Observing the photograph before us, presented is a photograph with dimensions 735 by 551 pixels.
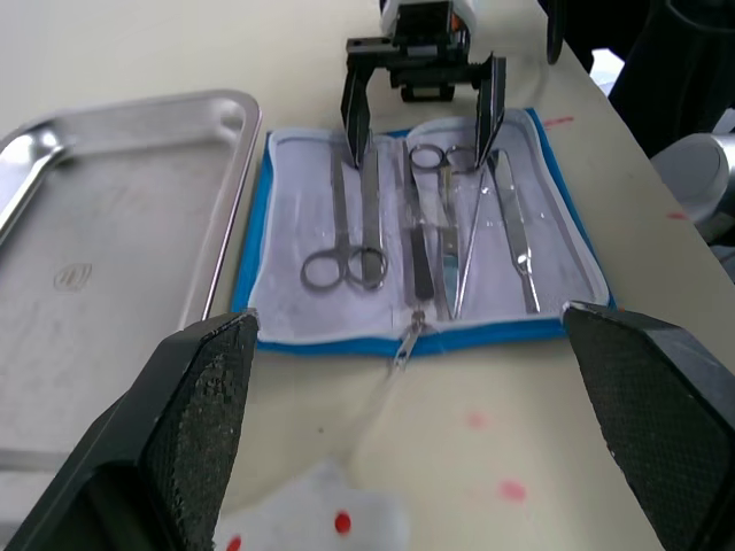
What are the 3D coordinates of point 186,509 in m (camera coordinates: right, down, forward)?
(-0.026, 0.033, 0.063)

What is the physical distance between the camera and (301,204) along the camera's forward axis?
0.912ft

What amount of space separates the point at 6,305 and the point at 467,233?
294 millimetres

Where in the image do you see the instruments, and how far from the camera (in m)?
[416,218], 0.257 m

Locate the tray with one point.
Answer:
(103, 242)

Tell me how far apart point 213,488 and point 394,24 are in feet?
0.940

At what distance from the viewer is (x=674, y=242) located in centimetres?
23.8

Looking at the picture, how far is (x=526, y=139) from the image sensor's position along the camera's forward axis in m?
0.287

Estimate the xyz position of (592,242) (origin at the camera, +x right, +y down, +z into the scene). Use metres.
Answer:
(0.122, -0.019, 0.245)

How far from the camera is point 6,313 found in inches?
11.11

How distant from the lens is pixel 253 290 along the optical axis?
23.9 centimetres

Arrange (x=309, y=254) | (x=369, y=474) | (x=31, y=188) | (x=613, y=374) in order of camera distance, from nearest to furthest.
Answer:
(x=613, y=374)
(x=369, y=474)
(x=309, y=254)
(x=31, y=188)

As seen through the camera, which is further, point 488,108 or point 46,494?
point 488,108

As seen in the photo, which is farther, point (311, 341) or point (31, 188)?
point (31, 188)

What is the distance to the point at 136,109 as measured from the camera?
33.5 cm

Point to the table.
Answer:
[137, 45]

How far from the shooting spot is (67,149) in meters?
0.360

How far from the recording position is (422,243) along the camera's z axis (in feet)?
0.804

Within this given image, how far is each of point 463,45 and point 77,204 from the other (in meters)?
0.297

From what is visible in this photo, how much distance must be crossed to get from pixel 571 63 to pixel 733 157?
0.565 ft
